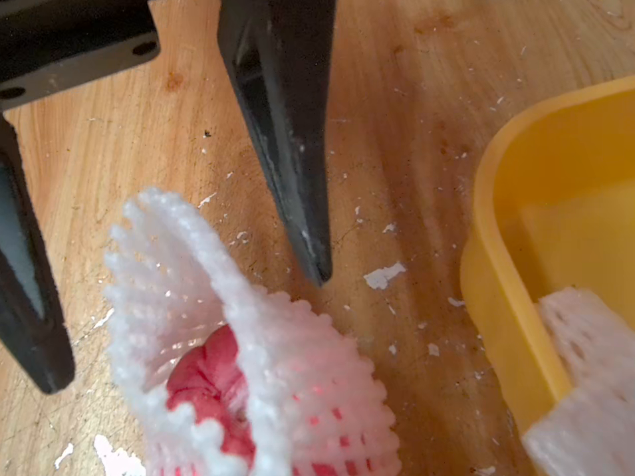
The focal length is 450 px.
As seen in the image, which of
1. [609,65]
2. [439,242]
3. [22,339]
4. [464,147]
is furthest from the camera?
[609,65]

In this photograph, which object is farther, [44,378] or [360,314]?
[360,314]

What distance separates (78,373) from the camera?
21.2cm

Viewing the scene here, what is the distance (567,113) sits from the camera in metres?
0.209

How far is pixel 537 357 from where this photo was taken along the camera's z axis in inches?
6.04

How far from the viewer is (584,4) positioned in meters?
0.338

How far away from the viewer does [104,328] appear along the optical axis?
0.223 metres

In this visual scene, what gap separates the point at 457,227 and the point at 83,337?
0.679 ft

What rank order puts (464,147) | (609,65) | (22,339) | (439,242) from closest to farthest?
(22,339) → (439,242) → (464,147) → (609,65)

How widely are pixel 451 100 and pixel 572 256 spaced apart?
115mm

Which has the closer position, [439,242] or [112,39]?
[112,39]

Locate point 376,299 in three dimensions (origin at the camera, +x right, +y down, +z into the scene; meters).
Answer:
(0.028, 0.029, 0.231)

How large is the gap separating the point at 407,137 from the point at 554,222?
0.294 ft

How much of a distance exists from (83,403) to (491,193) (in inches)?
8.06

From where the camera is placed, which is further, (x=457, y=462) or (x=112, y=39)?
(x=457, y=462)

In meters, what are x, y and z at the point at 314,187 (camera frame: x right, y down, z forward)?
(-0.002, -0.011, 0.107)

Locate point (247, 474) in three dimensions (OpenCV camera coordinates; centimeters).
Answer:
(-1.3, 3.9, 7.7)

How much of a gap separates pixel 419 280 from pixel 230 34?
0.156 m

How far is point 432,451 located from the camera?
196mm

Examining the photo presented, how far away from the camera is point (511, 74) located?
30.7 centimetres

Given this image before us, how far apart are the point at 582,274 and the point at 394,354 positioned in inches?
3.72

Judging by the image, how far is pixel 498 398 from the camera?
207 mm

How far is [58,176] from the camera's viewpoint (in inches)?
10.90
